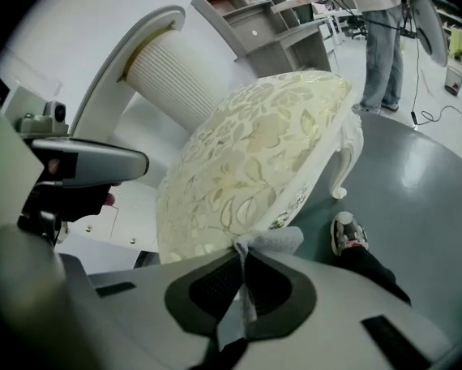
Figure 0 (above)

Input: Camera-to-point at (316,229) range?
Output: 14.2 in
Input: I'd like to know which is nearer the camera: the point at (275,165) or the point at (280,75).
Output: the point at (275,165)
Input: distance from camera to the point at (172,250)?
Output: 5.4 in
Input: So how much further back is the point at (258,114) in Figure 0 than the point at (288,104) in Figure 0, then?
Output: 0.8 in
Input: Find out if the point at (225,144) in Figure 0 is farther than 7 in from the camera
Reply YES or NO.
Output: NO
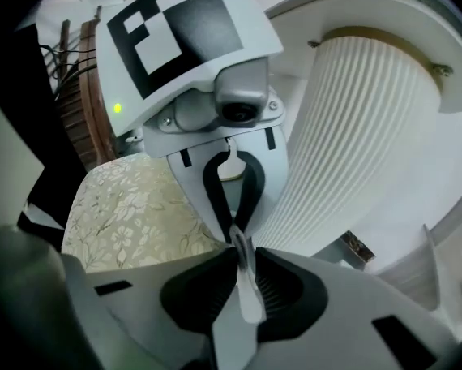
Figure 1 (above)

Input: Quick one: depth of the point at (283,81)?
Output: 23.1 in
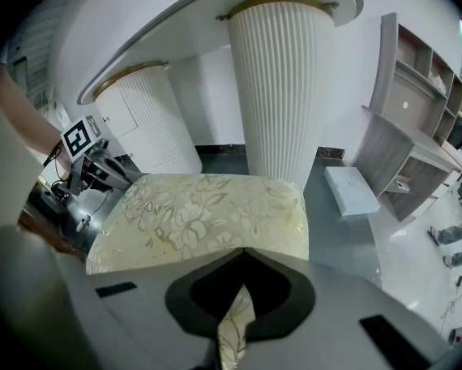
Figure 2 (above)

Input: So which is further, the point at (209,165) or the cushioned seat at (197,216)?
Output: the point at (209,165)
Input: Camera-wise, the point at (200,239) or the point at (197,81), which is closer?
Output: the point at (200,239)
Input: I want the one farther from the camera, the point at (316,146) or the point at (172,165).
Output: the point at (172,165)
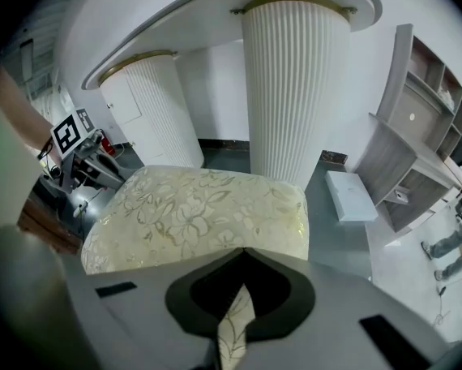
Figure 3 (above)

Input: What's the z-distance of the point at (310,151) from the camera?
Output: 12.5 in
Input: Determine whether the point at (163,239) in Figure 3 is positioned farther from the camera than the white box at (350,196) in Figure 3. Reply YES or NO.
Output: NO
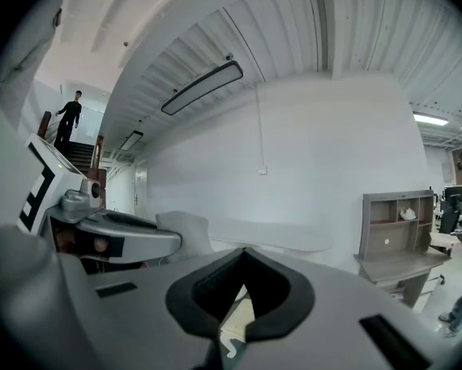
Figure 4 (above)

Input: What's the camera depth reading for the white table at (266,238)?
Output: 32.0 in
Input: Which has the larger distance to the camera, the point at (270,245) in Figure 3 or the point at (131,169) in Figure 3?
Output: the point at (131,169) in Figure 3
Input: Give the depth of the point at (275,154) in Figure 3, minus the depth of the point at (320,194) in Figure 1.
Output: 6.6 in
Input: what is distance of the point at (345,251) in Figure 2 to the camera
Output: 14.3 in
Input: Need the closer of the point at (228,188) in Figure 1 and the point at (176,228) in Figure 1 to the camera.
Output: the point at (176,228) in Figure 1
